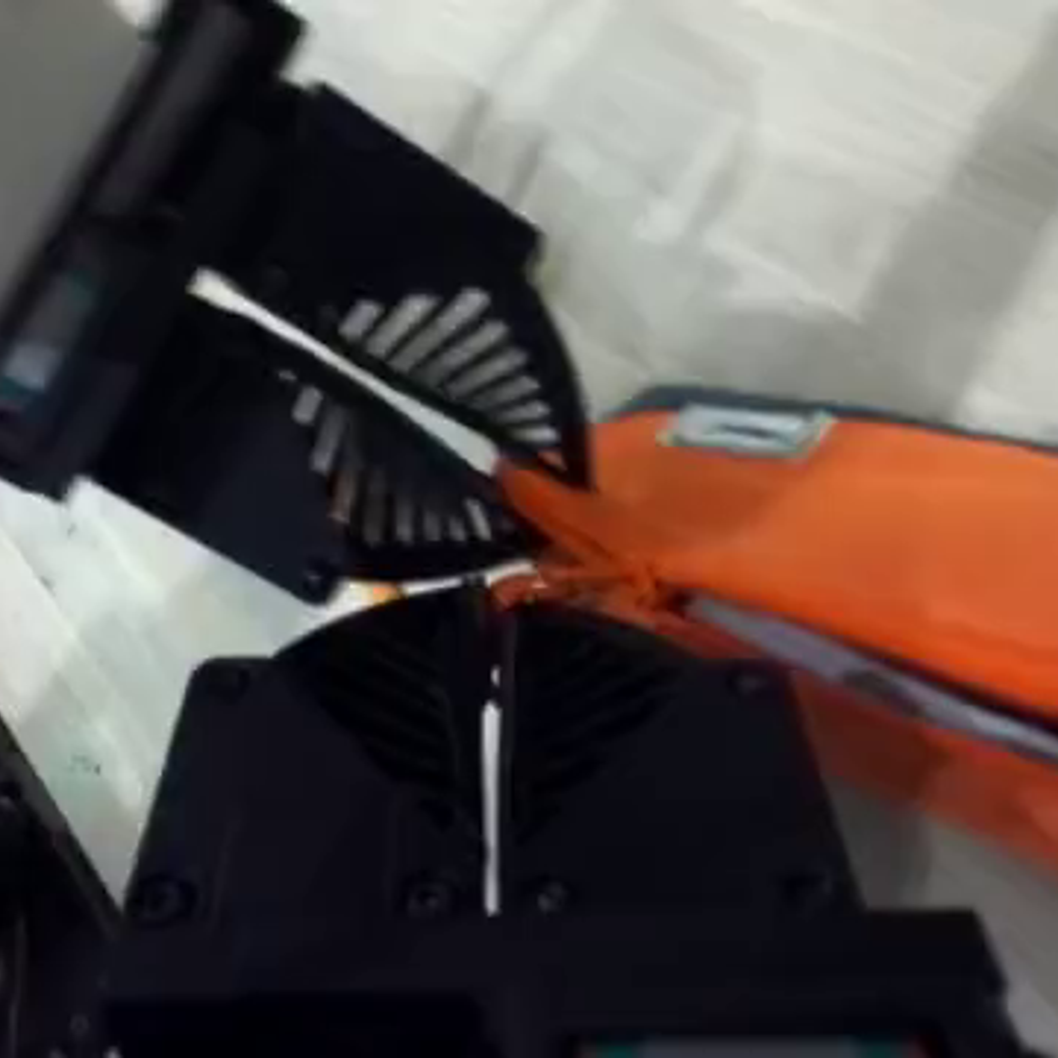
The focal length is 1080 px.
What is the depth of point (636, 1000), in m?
0.097
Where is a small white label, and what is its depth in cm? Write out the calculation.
Position in the image: (745, 430)
Endpoints: (669, 427), (821, 436)
Size in pixels = √((821 − 669)² + (436 − 427)²) = 152 px
Real size ≈ 3.7 cm
Depth = focal length × real size / size in pixels = 1080 × 3.7 / 152 = 26.3 cm
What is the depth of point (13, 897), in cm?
43.5
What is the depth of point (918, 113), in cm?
29.6
